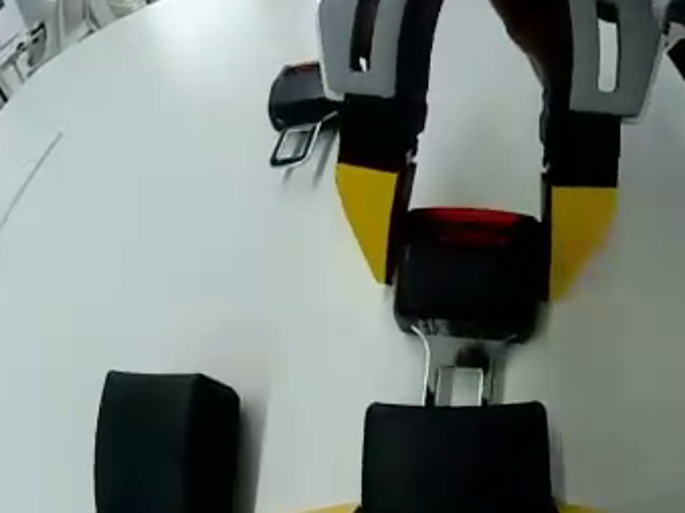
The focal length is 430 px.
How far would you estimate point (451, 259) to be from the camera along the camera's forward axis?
14.3 centimetres

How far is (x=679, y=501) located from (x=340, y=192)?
159 millimetres

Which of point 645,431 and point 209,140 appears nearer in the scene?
point 645,431

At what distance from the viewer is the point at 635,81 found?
0.316ft

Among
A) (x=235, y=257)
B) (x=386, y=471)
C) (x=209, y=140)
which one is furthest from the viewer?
(x=209, y=140)

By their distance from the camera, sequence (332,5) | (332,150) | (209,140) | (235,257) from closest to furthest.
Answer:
1. (332,5)
2. (235,257)
3. (332,150)
4. (209,140)

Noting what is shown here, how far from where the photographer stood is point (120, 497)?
11.8cm

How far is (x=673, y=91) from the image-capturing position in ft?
0.692

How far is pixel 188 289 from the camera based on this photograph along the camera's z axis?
0.649 ft

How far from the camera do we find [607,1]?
8.9 centimetres

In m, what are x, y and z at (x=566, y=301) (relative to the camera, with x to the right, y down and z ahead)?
(0.085, 0.017, 0.147)

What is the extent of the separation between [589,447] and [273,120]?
22.4cm

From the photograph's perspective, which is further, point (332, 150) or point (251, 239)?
point (332, 150)

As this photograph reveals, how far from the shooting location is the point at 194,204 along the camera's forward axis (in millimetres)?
234

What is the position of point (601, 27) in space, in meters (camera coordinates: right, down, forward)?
(0.070, -0.071, 0.097)

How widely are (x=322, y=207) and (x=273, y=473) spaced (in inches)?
4.76

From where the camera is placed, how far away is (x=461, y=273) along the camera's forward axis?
0.140 metres

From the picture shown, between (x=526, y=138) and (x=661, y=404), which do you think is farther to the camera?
(x=526, y=138)

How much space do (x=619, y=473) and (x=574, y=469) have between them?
1.6 cm

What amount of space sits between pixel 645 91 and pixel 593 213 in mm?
43

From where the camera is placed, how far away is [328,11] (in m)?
0.121

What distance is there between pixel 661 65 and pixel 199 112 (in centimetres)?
34.4

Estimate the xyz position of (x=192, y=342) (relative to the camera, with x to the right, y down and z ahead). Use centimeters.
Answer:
(-6.7, 3.5, 17.9)
